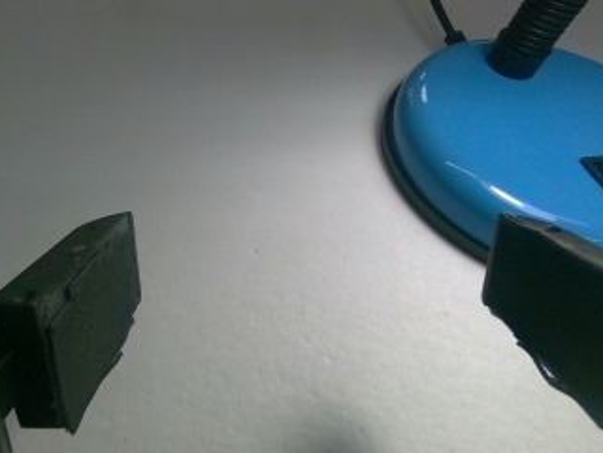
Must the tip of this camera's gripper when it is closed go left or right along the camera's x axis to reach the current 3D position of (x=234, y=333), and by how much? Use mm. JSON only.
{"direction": "left", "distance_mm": 23}

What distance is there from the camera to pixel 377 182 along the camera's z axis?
18.3 centimetres

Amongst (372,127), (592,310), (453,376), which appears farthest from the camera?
(372,127)

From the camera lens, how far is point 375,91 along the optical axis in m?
0.22

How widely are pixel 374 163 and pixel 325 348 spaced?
3.61 inches

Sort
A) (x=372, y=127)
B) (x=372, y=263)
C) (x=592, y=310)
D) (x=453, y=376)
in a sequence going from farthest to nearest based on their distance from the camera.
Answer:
(x=372, y=127) → (x=372, y=263) → (x=453, y=376) → (x=592, y=310)

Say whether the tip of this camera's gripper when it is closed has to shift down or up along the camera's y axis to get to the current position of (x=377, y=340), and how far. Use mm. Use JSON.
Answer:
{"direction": "down", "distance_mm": 36}

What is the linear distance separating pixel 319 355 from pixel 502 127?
12.3cm

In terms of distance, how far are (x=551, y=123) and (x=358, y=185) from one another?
0.09 meters

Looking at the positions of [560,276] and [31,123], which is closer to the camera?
[560,276]

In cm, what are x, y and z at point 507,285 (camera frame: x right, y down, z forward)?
(4.3, 1.3, 9.0)

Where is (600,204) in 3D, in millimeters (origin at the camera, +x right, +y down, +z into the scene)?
(110, -8, 159)

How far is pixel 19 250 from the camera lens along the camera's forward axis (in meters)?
0.14

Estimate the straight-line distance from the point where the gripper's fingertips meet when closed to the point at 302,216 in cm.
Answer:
5.4

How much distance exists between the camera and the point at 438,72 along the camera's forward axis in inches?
7.74

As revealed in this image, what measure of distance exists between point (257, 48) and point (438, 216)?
14.2 centimetres

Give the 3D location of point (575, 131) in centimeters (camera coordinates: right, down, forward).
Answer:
(11.6, -4.1, 18.3)

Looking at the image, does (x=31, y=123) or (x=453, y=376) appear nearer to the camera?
(x=453, y=376)

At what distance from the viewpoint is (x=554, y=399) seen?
5.37 inches

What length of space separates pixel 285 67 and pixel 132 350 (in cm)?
16.8

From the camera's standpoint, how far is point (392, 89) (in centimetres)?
22.6

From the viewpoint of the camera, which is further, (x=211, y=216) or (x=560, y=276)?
(x=211, y=216)

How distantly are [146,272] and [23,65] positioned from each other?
5.66 inches

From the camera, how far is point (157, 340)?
0.417 feet

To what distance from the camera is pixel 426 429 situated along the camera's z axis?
12.5cm

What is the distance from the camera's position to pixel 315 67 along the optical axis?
9.03 inches

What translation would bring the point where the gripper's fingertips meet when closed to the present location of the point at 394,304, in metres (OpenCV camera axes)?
(0.032, 0.026, 0.036)
